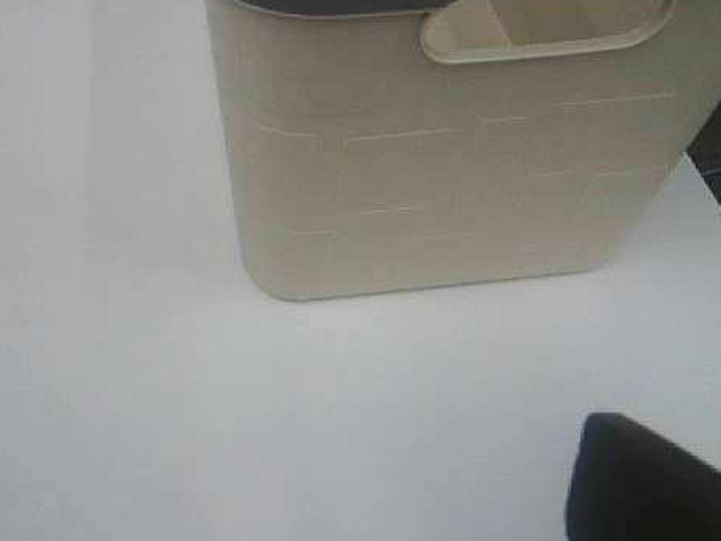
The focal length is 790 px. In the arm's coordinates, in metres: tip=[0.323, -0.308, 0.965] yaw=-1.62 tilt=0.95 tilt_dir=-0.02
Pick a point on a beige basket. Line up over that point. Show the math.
Beige basket: at (449, 133)
Spot straight below the gripper: below the image
Offset right in the image ≈ 0.075 m
Offset up in the image ≈ 0.179 m
Image right, in the arm's axes = (cos(yaw), sin(yaw)) = (cos(-1.62), sin(-1.62)) = (-0.049, -0.999)
Image up, in the arm's axes = (-sin(yaw), cos(yaw)) = (0.999, -0.049)
Move = offset right × image right + offset up × image up = 0.075 × (-0.049, -0.999) + 0.179 × (0.999, -0.049) = (0.175, -0.084) m
New position = tip + move = (0.323, -0.308) + (0.175, -0.084) = (0.498, -0.392) m
Distance to move = √(0.175² + (-0.084)²) = 0.194 m
Lined up before moving (within 0.02 m)? 0.194 ≥ 0.02, so no
